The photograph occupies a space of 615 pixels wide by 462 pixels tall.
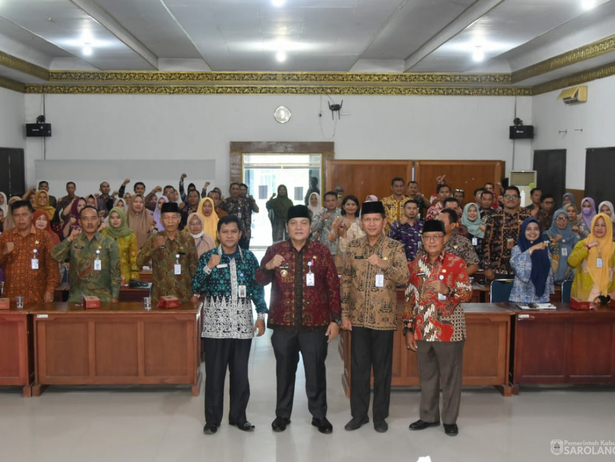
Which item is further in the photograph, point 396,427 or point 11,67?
point 11,67

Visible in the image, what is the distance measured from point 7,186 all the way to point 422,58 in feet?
26.4

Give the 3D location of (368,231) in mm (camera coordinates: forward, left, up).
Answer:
(4556, -433, -2)

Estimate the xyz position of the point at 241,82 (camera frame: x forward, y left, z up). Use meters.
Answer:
(13.19, 1.37, 3.05)

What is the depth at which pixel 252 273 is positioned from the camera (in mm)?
4630

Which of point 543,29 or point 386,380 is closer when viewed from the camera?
point 386,380

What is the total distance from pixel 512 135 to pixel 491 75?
1301 millimetres

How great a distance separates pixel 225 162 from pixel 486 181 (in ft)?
17.9

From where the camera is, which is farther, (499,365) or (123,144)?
(123,144)

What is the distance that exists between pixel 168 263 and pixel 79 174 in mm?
8311

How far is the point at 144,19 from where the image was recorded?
9236 mm

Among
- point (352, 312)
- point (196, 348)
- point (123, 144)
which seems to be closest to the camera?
point (352, 312)

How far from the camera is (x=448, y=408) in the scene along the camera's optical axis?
4.67 m

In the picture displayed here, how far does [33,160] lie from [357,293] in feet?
34.7

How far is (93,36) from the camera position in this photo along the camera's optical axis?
914 centimetres

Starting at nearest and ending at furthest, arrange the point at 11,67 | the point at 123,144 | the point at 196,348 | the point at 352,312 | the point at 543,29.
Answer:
the point at 352,312, the point at 196,348, the point at 543,29, the point at 11,67, the point at 123,144

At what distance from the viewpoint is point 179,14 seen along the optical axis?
8.36m

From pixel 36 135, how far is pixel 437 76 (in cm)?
825

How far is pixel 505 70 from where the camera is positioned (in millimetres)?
13177

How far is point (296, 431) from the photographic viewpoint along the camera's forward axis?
4.73 m

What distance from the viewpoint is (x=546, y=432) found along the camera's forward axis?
478cm

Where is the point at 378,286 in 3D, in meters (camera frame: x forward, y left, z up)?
(4.49, -0.50, -0.39)

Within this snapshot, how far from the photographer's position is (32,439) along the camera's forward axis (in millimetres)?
4559
